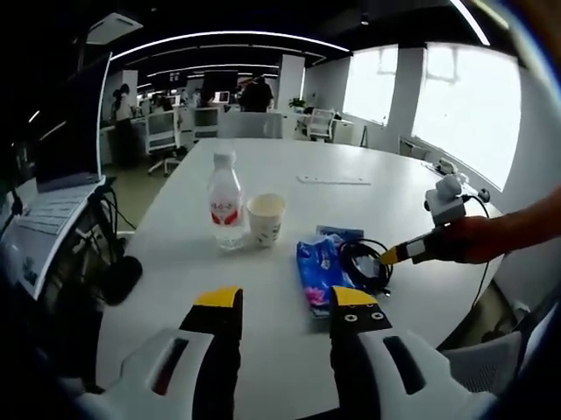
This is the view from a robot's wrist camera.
For the blue plastic packet versus the thin white strip in the camera frame, the vertical direction is down.
toward the paper cup, the camera-relative depth direction for the thin white strip: closer
the depth move for the blue plastic packet to reach the thin white strip, relative to the camera, is farther
